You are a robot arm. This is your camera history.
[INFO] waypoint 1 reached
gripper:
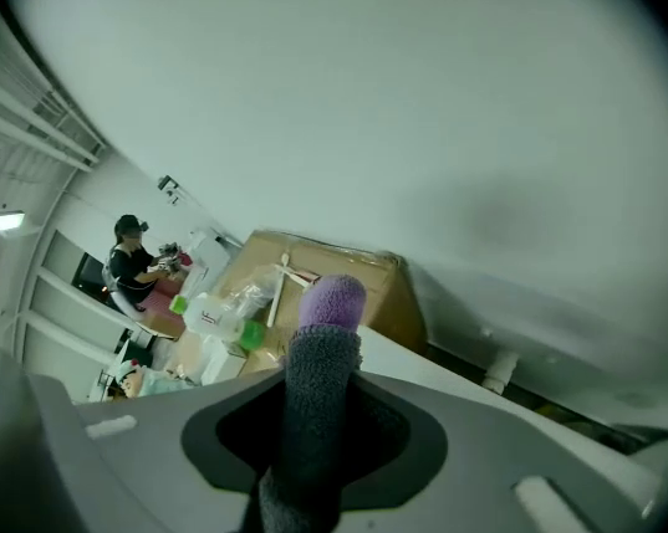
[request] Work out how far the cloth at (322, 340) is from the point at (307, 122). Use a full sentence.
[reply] Measured point to point, the cloth at (322, 340) and the point at (307, 122) are 19.7 centimetres apart.
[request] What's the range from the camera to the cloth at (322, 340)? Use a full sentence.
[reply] The camera sees the cloth at (322, 340) at a depth of 8.6 centimetres.
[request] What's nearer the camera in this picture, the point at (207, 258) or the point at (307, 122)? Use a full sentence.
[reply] Between the point at (207, 258) and the point at (307, 122), the one closer to the camera is the point at (307, 122).
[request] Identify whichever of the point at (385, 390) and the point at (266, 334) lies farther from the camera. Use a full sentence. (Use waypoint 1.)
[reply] From the camera's viewpoint, the farther of the point at (385, 390) and the point at (266, 334) is the point at (266, 334).
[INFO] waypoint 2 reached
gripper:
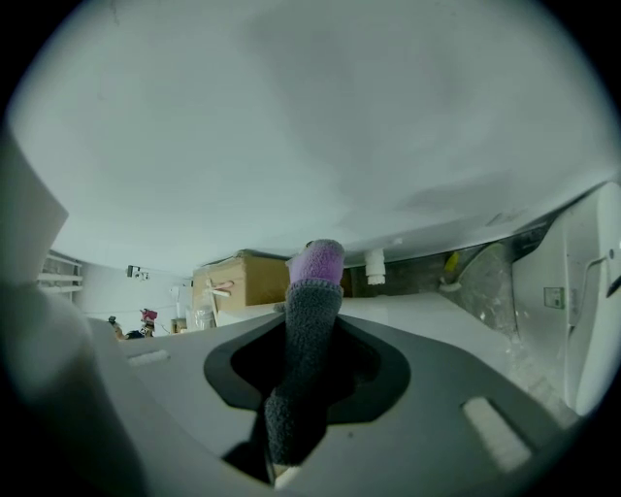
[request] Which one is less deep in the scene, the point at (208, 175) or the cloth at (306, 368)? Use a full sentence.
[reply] For the point at (208, 175) versus the cloth at (306, 368), closer to the camera is the cloth at (306, 368).
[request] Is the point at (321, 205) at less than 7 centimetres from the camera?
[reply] No
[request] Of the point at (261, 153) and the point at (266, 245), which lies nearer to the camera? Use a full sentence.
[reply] Of the point at (266, 245) and the point at (261, 153), the one nearer the lens is the point at (261, 153).
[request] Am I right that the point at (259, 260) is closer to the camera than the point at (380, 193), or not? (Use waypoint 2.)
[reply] No
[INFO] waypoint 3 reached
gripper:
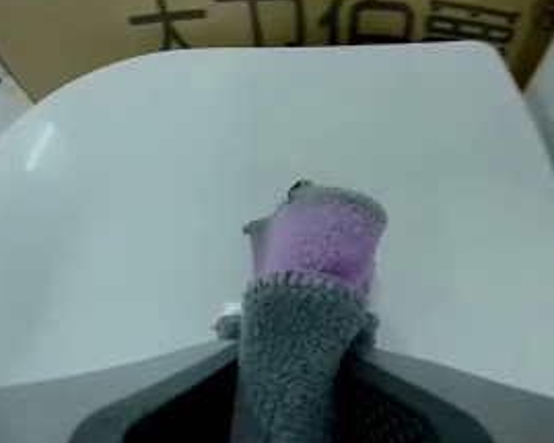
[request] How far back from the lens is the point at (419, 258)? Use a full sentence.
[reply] The range from the camera to the point at (419, 258) is 16.5 centimetres.
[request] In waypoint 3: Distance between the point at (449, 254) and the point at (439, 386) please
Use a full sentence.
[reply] The point at (439, 386) lies at a distance from the point at (449, 254) of about 10.8 centimetres.
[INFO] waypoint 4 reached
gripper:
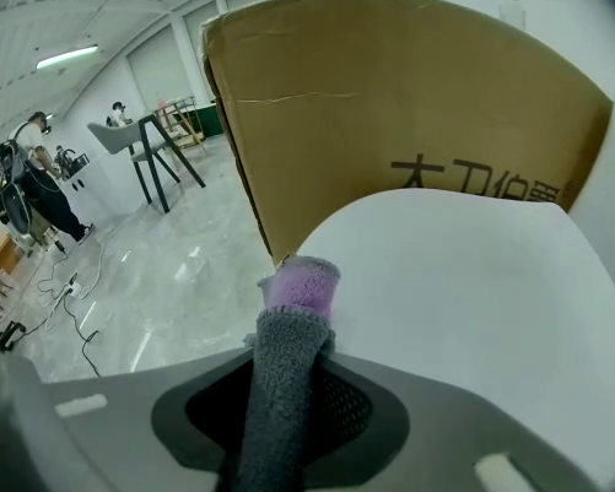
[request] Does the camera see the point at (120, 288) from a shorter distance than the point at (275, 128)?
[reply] No
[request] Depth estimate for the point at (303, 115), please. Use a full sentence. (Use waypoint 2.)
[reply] The point at (303, 115) sits 6.9 centimetres from the camera.
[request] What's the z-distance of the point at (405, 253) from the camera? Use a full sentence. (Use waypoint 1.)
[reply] From the lens, the point at (405, 253) is about 28.1 centimetres away.
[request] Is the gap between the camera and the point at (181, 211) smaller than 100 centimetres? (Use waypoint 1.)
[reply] No
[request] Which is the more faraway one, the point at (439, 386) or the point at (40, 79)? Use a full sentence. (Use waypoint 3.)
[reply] Of the point at (439, 386) and the point at (40, 79), the one farther from the camera is the point at (40, 79).
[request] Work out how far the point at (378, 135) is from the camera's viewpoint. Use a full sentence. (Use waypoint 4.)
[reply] In camera coordinates, the point at (378, 135) has a depth of 21.5 centimetres.
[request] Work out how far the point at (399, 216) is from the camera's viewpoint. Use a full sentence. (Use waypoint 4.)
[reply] In camera coordinates, the point at (399, 216) has a depth of 21.0 centimetres.
